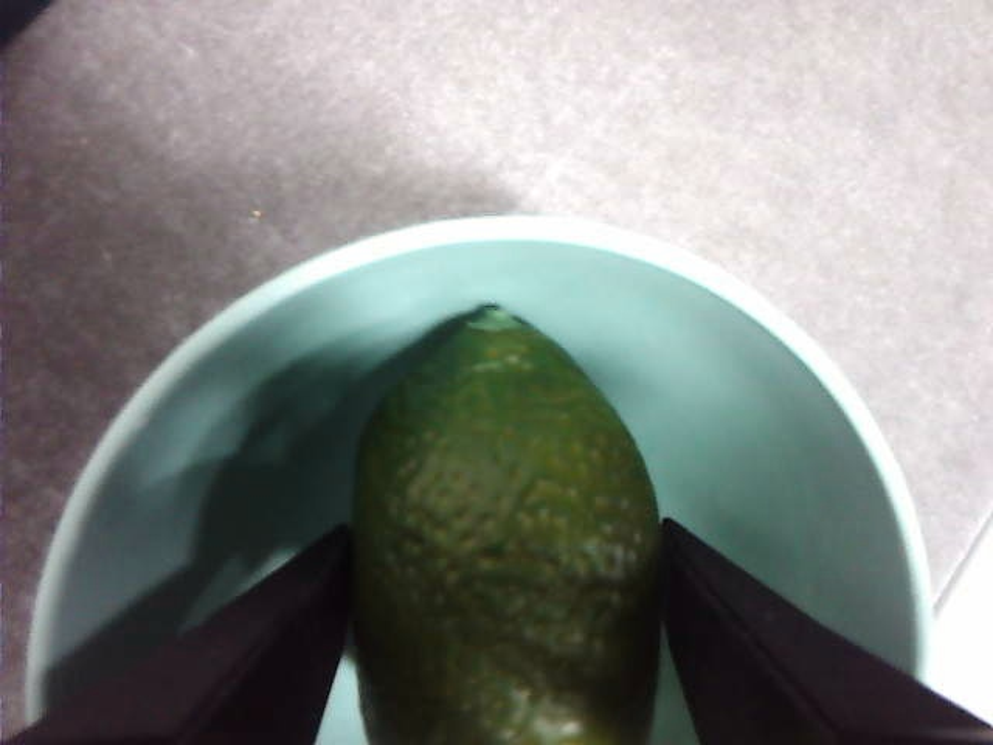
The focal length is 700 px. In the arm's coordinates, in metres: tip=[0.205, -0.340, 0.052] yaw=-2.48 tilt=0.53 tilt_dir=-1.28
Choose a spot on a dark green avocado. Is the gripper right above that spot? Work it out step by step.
Dark green avocado: pixel (505, 530)
Where the gripper would land: (513, 542)
Error right in the picture ≈ -0.009 m
Error up in the picture ≈ 0.005 m
Picture right, in the arm's axes = (cos(yaw), sin(yaw)) = (cos(-2.48), sin(-2.48)) = (-0.789, -0.614)
Picture up, in the arm's axes = (-sin(yaw), cos(yaw)) = (0.614, -0.789)
Move = error right · picture right + error up · picture up = -0.009 · (-0.789, -0.614) + 0.005 · (0.614, -0.789) = (0.010, 0.002) m
Goal = tip + move = (0.205, -0.340) + (0.010, 0.002) = (0.215, -0.338) m
Distance to move = √(0.010² + 0.002²) = 0.010 m
Lined up (within 0.02 m)? 0.010 < 0.02, so yes
